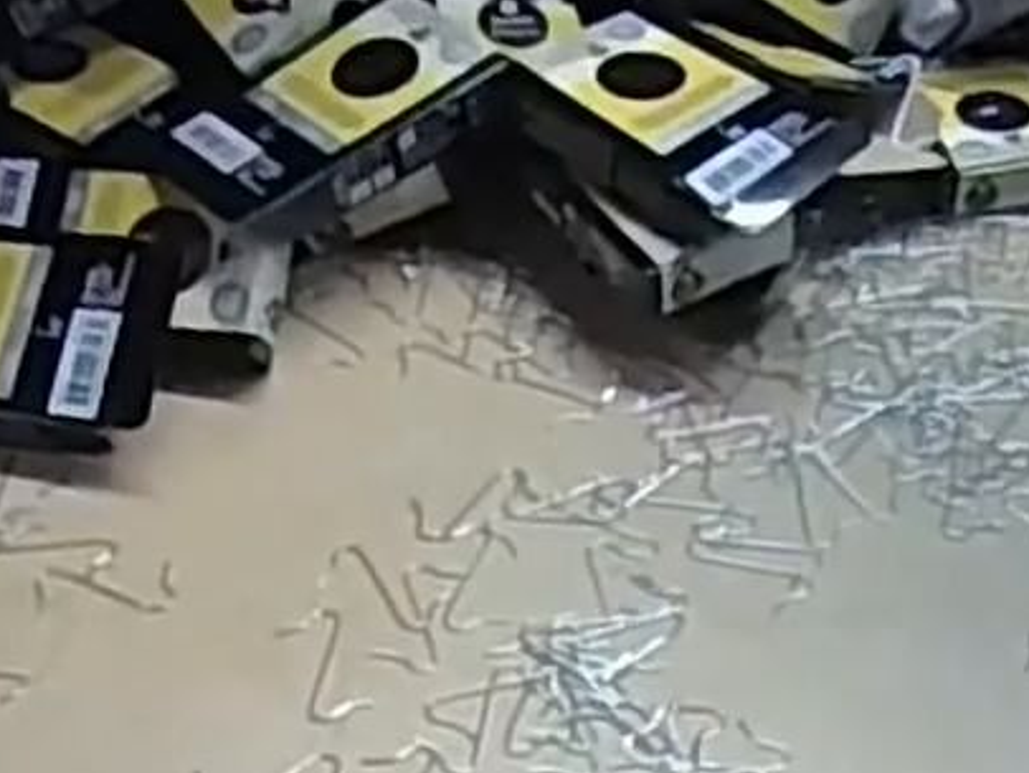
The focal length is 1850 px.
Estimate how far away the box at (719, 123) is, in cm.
53.5
